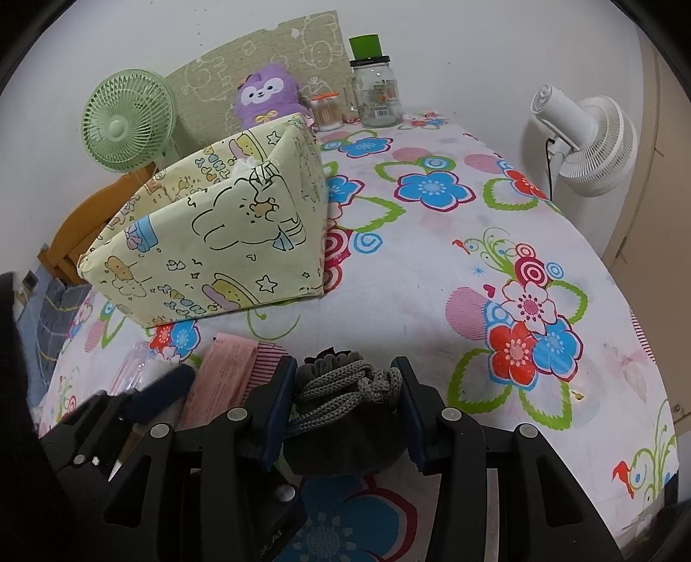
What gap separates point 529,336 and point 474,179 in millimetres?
192

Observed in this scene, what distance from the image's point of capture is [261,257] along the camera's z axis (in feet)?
0.495

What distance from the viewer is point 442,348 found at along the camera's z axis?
0.140 m

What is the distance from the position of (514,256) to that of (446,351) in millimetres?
96

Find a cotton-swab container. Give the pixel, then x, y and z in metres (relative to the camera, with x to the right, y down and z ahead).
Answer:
(326,112), at (-0.034, -0.364, 0.435)

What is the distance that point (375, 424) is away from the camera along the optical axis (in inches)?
3.53

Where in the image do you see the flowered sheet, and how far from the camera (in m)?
(432,276), 0.173 m

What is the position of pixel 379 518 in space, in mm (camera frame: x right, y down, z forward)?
(17, 103, 90)

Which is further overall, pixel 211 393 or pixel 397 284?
pixel 397 284

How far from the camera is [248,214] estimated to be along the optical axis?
12.6 centimetres

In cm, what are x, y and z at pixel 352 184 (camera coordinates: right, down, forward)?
(1.0, -12.5, 28.0)

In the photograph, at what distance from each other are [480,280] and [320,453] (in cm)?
14.2

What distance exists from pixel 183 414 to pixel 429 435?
0.491ft

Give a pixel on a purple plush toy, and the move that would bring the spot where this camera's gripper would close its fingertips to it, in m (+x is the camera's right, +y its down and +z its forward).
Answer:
(265, 92), offset (-0.149, -0.424, 0.253)

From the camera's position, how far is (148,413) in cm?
10.7

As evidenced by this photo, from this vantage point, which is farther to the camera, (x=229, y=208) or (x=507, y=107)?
(x=507, y=107)

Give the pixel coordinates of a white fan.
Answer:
(591,138)

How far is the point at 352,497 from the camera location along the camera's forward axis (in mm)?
100

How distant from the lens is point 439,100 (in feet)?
1.541

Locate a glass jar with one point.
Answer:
(376, 95)

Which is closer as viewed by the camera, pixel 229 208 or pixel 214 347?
pixel 229 208

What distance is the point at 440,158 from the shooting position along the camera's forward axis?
0.287 metres

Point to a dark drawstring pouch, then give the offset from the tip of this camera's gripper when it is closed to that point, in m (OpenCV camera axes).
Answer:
(349, 419), offset (0.001, 0.008, -0.041)
